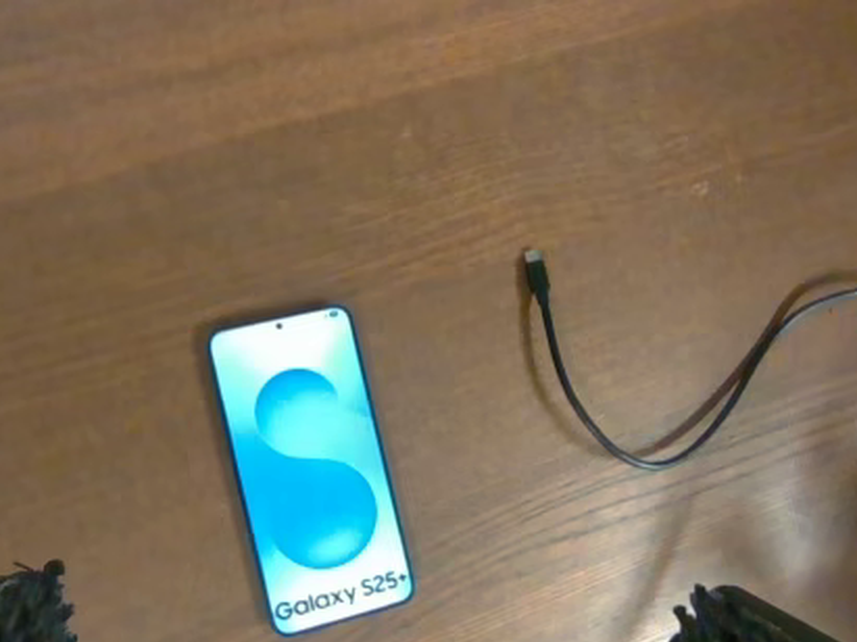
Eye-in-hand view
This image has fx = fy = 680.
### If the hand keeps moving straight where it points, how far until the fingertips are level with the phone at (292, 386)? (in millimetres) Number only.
237

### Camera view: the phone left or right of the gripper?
left

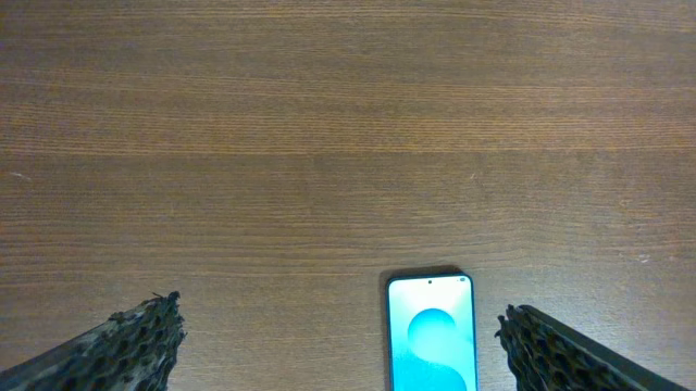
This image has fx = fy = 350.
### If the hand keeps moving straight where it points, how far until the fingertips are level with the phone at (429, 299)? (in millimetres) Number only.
160

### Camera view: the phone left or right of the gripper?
right

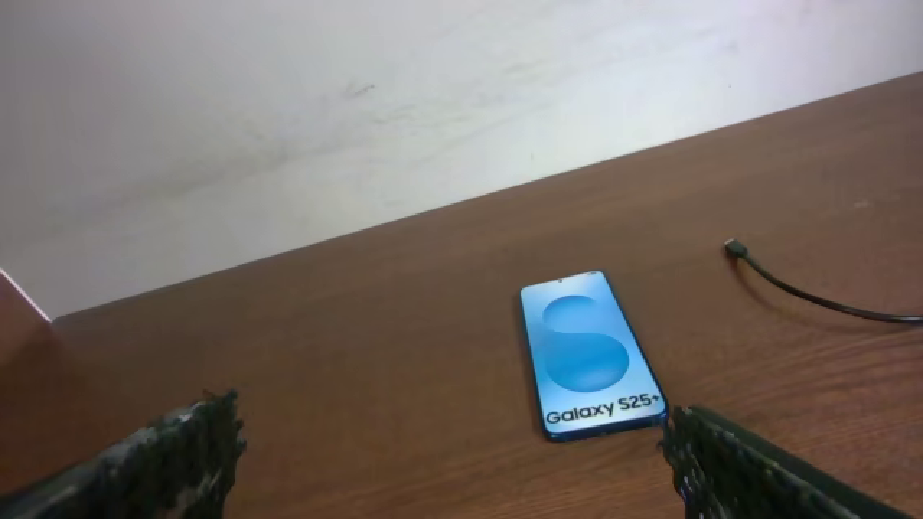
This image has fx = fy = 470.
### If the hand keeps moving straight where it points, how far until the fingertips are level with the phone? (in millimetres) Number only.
161

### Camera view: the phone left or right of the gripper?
right

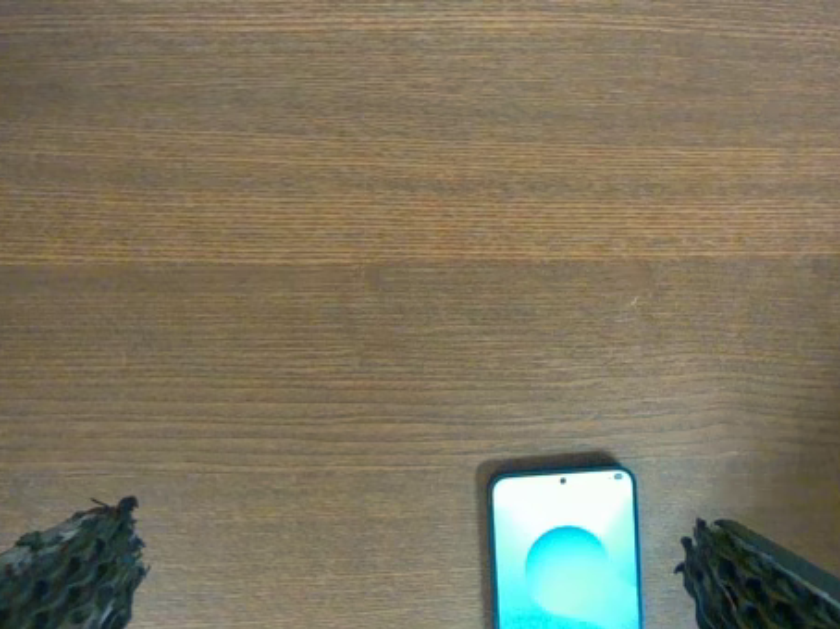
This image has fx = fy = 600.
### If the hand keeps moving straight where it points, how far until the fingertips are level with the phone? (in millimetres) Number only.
148

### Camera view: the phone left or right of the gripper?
right

